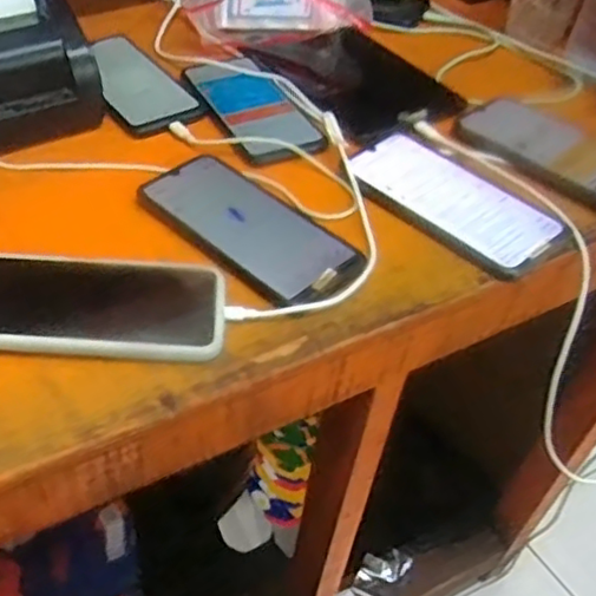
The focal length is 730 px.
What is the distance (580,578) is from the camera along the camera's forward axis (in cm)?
129.8

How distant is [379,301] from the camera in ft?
1.68

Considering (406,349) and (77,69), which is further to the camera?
(77,69)

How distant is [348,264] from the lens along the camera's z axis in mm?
525

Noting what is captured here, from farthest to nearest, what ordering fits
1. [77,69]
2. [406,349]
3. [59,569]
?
1. [59,569]
2. [77,69]
3. [406,349]

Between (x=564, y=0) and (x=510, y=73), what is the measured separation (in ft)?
0.38

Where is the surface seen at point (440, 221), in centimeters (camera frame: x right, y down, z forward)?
(10.3, -5.5, 56.9)

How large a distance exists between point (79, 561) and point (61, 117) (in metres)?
0.48

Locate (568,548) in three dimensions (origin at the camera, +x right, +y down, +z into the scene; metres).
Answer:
(0.469, 0.446, 1.327)

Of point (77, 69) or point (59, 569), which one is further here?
point (59, 569)

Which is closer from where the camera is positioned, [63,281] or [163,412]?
[163,412]

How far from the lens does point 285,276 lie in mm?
510

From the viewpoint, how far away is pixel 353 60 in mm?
774

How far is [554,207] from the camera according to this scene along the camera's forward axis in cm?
60.7

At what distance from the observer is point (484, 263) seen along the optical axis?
1.802 feet

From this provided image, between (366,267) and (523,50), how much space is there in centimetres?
40.7

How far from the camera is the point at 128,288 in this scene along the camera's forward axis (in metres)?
0.48

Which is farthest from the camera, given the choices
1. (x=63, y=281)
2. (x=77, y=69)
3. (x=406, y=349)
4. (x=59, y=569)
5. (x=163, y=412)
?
(x=59, y=569)

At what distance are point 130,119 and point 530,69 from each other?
15.88 inches

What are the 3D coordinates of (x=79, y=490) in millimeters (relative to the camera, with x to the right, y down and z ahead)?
(-133, 117, 420)

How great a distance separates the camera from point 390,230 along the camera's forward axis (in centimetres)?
56.7

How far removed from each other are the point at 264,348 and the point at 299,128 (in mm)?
267

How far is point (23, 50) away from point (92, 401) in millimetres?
329
